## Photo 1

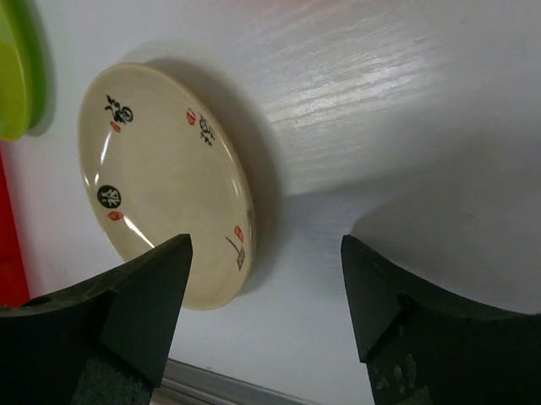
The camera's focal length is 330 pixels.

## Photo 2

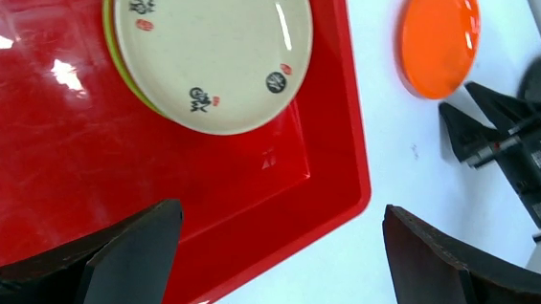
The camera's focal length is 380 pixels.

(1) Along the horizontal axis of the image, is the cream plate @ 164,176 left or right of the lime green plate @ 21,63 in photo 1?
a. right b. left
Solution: a.
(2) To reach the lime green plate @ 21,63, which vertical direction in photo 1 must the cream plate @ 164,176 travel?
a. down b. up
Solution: b.
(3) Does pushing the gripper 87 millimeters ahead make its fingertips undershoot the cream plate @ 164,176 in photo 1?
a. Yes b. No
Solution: b.
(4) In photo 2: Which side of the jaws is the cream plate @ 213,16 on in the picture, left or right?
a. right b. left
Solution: b.
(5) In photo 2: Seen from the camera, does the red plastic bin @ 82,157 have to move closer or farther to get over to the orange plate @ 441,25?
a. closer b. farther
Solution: b.
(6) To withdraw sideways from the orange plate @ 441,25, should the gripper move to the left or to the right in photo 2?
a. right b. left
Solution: b.
